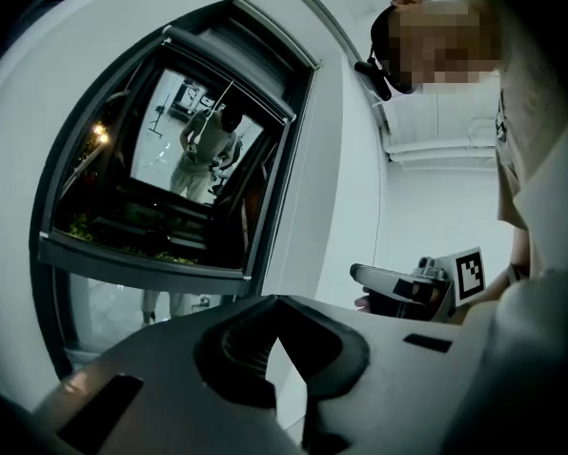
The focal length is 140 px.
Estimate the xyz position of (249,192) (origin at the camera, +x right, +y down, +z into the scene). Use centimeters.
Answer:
(-18.1, -18.5, 72.7)

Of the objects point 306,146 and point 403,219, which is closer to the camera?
point 306,146

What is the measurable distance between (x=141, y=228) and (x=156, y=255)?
0.155 metres

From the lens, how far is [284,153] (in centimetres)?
63.8

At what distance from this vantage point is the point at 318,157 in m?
0.541

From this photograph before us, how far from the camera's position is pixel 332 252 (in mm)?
445

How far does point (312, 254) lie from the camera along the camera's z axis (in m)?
0.455

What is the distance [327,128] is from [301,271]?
1.956ft

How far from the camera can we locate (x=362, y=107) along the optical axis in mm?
802

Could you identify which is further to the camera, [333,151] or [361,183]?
[361,183]

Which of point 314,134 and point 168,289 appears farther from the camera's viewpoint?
point 314,134

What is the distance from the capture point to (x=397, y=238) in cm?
147.1

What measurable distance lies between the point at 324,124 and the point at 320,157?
0.647 feet

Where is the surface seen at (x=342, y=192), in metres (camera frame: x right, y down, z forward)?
(0.205, -0.123, 0.481)

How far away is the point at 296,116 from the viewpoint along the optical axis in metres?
0.661

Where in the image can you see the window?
(176, 172)

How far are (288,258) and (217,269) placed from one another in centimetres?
26.0

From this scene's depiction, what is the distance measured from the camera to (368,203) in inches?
29.37
